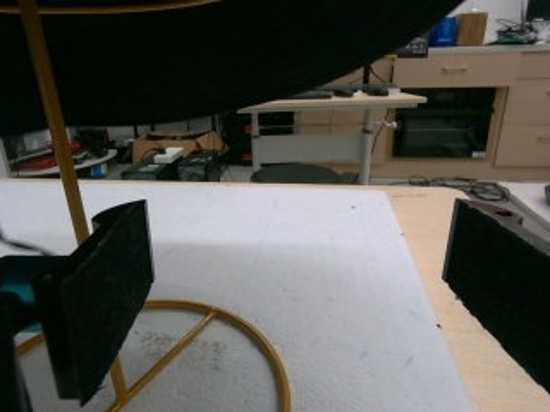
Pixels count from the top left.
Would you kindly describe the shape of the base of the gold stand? It is a round ring with bars running across it.
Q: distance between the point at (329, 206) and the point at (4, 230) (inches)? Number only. 13.6
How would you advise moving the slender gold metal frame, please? Grip it gently and keep it upright.
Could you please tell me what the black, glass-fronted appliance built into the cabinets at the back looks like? A built-in oven
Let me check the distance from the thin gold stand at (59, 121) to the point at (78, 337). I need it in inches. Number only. 3.7
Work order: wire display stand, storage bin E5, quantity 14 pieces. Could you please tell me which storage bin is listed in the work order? The work order lists storage bin E5.
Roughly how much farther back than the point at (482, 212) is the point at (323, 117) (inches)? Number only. 98.3
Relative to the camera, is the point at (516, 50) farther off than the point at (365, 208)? Yep.
